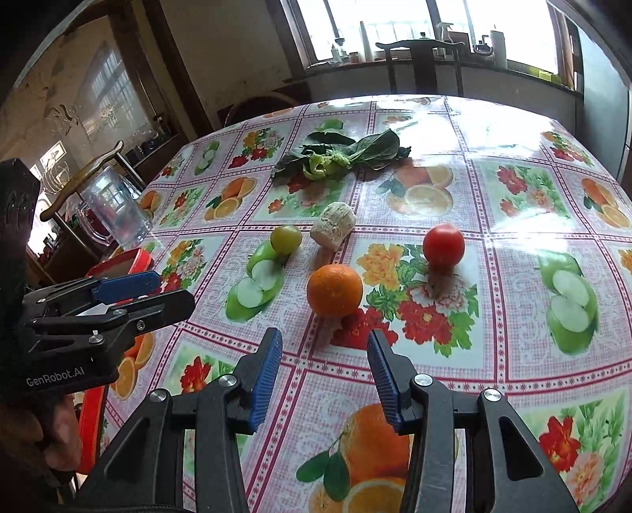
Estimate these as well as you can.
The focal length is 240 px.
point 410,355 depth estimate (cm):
13.2
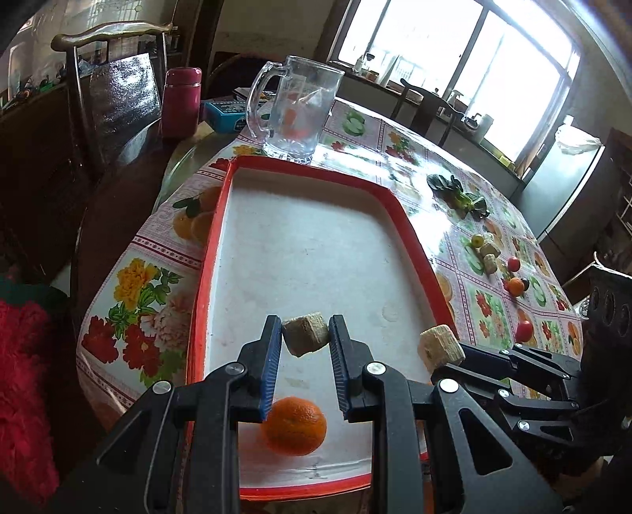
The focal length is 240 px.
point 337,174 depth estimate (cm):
28.5
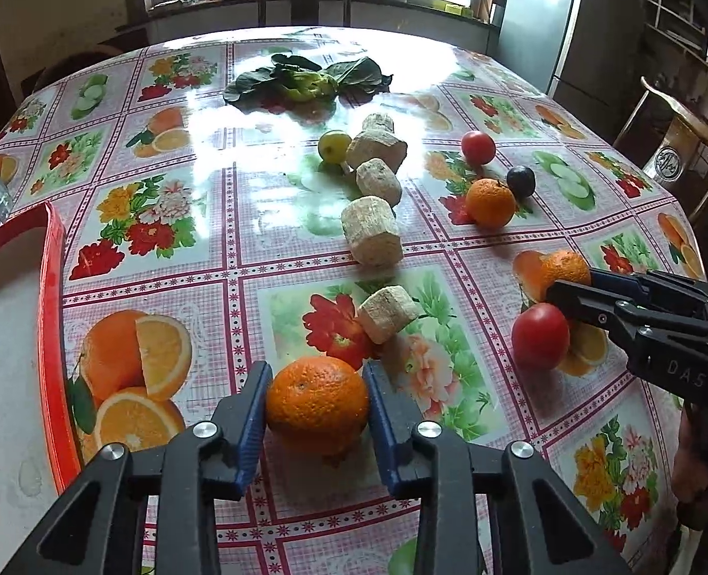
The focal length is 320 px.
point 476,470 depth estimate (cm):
6.8
